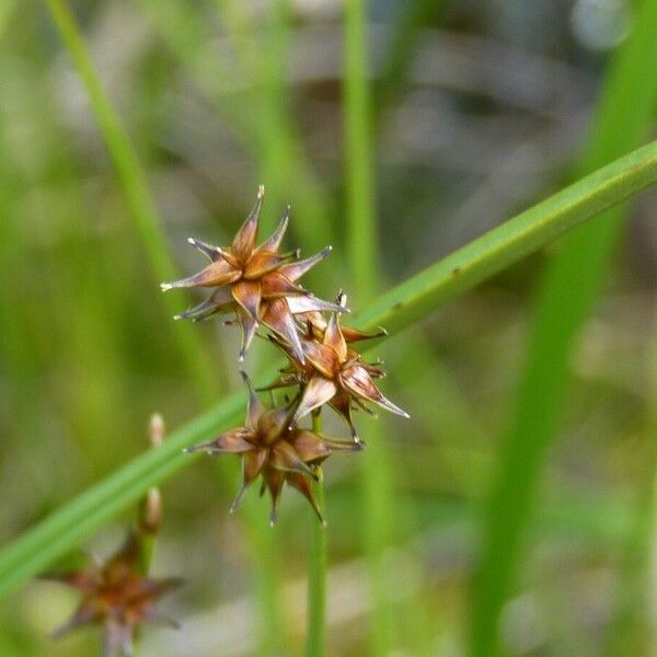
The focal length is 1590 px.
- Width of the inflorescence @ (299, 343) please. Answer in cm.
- 1.1 cm
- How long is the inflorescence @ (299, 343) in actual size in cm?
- 1.6 cm
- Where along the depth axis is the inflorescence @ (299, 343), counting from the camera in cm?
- 7.4 cm
